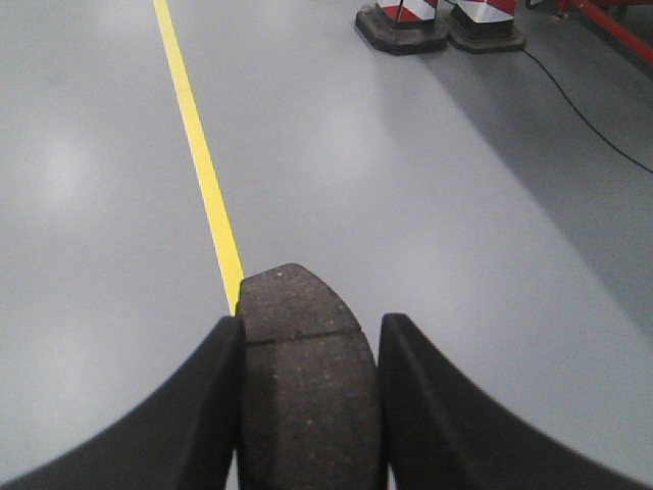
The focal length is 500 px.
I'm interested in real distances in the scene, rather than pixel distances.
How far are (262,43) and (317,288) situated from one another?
212.2 cm

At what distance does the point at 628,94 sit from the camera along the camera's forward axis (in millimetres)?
2130

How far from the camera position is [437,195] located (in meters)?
1.594

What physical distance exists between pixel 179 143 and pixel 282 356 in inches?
62.49

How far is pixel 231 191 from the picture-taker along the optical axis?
1515 mm

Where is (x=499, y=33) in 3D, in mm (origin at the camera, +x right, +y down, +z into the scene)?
(846, -872, 2319)

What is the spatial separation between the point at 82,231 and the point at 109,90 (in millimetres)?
658

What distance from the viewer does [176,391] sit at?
0.095 meters

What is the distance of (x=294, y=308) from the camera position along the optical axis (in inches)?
5.81

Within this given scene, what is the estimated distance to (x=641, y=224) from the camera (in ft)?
5.267

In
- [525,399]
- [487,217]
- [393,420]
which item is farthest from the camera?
[487,217]

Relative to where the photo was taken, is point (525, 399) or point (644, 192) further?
point (644, 192)

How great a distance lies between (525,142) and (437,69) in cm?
51.2

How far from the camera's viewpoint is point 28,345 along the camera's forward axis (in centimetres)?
112.9

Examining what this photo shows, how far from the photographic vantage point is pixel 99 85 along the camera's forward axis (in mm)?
1792

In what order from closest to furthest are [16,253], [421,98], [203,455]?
[203,455], [16,253], [421,98]

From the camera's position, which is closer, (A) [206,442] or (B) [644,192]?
(A) [206,442]

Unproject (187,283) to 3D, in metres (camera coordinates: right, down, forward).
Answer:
(-0.327, 0.155, 1.283)

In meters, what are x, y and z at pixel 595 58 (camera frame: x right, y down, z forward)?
(1.282, -0.751, 2.310)

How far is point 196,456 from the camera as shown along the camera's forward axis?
0.079 m

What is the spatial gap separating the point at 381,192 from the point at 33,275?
3.249ft

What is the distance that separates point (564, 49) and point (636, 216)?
1.073m

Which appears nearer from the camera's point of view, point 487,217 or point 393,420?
point 393,420
